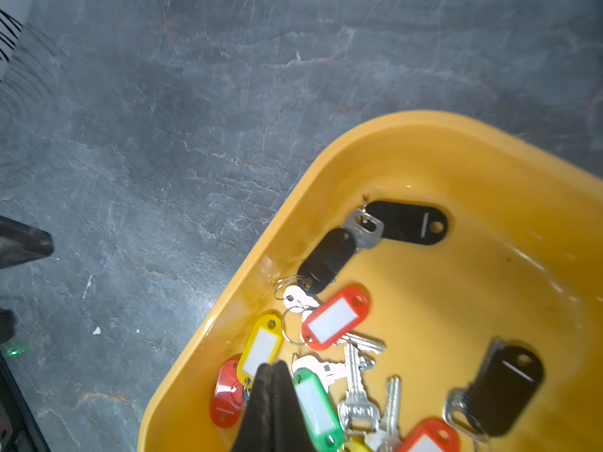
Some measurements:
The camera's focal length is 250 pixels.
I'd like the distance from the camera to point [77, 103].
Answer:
Depth: 26.6 cm.
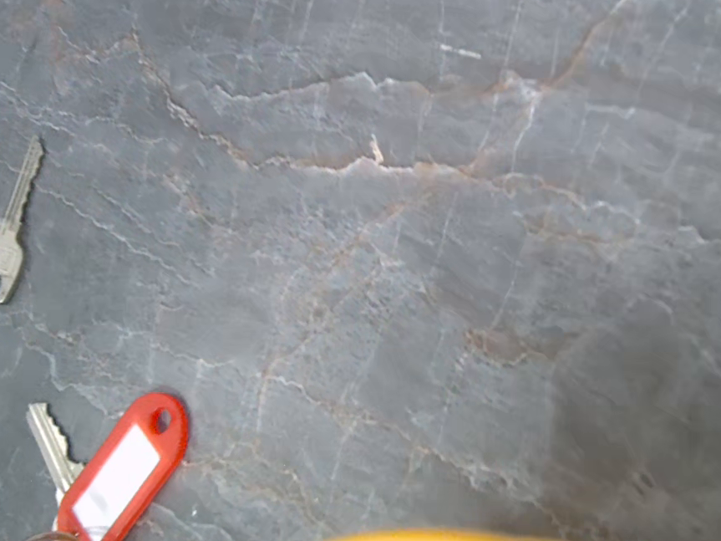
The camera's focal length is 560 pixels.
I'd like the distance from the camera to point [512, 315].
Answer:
Depth: 11.9 cm.
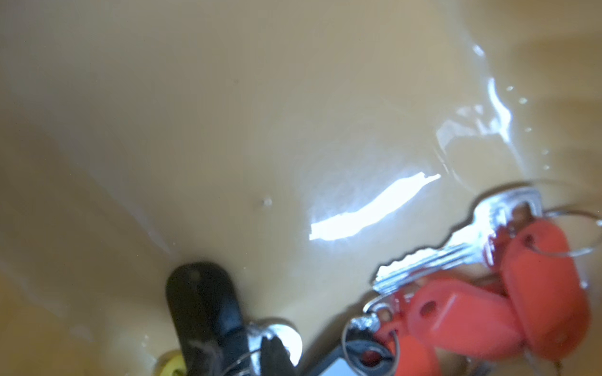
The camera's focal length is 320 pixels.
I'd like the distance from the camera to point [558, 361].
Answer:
Depth: 13.1 cm.
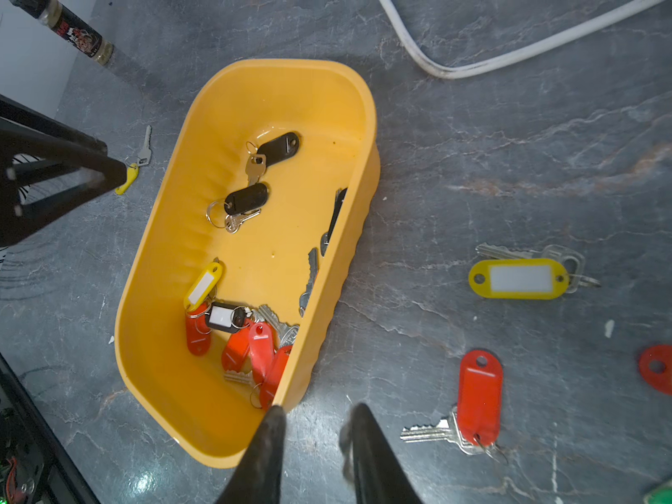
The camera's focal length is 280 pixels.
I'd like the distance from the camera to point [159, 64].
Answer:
Depth: 36.6 cm.
